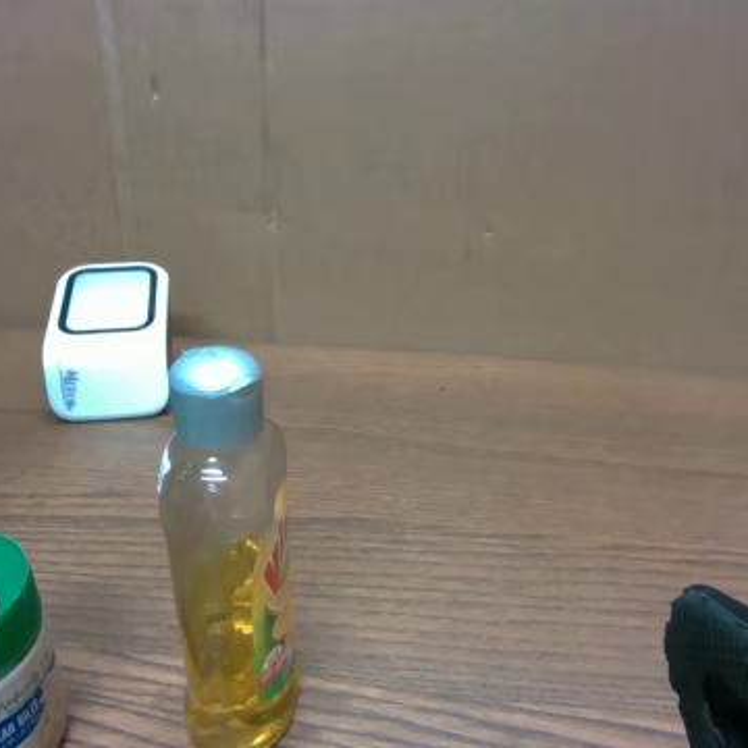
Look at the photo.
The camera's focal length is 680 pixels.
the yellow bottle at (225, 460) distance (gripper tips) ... 13.6 cm
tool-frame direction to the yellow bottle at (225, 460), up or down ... down
